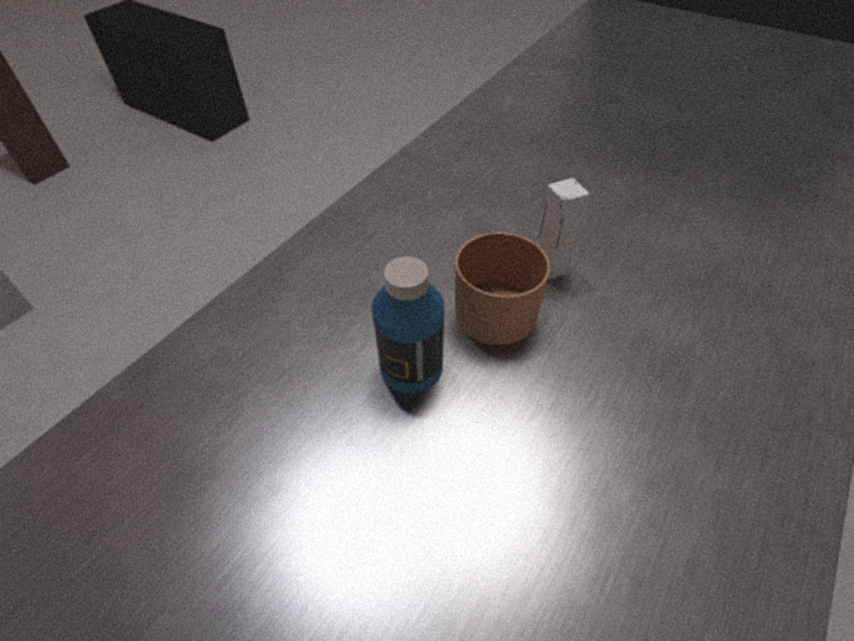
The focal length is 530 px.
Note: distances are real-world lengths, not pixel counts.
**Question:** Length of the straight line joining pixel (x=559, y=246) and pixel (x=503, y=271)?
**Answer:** 55 millimetres

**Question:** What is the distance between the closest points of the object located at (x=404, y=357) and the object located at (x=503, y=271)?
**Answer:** 31 millimetres

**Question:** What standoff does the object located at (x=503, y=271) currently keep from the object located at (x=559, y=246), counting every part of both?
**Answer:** 26 millimetres

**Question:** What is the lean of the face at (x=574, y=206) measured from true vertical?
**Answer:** 1 degree

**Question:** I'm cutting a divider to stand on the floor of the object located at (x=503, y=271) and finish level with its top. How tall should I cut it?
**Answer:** 58 millimetres

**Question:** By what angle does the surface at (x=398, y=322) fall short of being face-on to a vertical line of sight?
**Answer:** 58 degrees

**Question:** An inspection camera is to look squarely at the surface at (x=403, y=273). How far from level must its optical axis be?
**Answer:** 90 degrees

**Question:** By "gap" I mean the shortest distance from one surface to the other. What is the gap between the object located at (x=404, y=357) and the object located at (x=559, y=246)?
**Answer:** 135 millimetres

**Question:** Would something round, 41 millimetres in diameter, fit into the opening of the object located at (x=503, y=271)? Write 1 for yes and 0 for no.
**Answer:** 1

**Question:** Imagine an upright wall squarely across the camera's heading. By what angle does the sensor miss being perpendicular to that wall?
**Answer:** 40 degrees

